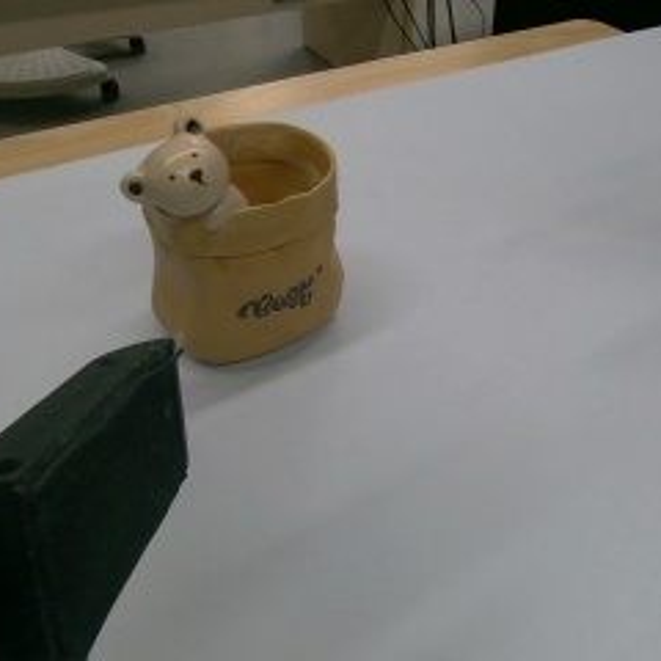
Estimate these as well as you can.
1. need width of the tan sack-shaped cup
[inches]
2.9 inches
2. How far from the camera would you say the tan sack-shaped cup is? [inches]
8.7 inches
